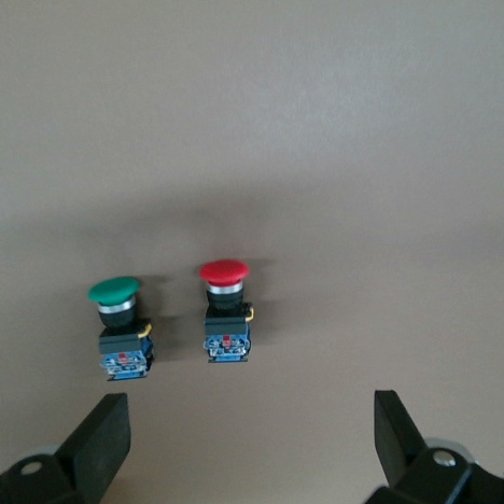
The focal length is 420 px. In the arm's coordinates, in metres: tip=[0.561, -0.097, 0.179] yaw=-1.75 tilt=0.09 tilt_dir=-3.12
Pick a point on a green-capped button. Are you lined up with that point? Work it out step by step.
Green-capped button: at (110, 293)
Spot straight below the gripper: (259, 271)
Error right in the image ≈ -0.114 m
Error up in the image ≈ -0.008 m
Image right, in the arm's axes = (cos(yaw), sin(yaw)) = (cos(-1.75), sin(-1.75)) = (-0.178, -0.984)
Image up, in the arm's axes = (-sin(yaw), cos(yaw)) = (0.984, -0.178)
Move = error right · image right + error up · image up = -0.114 · (-0.178, -0.984) + (-0.008) · (0.984, -0.178) = (0.012, 0.114) m
Goal = tip + move = (0.561, -0.097) + (0.012, 0.114) = (0.573, 0.017) m
Length of the move = √(0.012² + 0.114²) = 0.115 m
Lined up (within 0.02 m)? 0.115 ≥ 0.02, so no
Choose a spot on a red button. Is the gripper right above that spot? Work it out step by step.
Red button: at (223, 273)
Spot straight below the gripper: (259, 271)
Error right in the image ≈ -0.028 m
Error up in the image ≈ 0.006 m
Image right, in the arm's axes = (cos(yaw), sin(yaw)) = (cos(-1.75), sin(-1.75)) = (-0.178, -0.984)
Image up, in the arm's axes = (-sin(yaw), cos(yaw)) = (0.984, -0.178)
Move = error right · image right + error up · image up = -0.028 · (-0.178, -0.984) + 0.006 · (0.984, -0.178) = (0.011, 0.026) m
Goal = tip + move = (0.561, -0.097) + (0.011, 0.026) = (0.572, -0.071) m
Length of the move = √(0.011² + 0.026²) = 0.028 m
Lined up (within 0.02 m)? 0.028 ≥ 0.02, so no
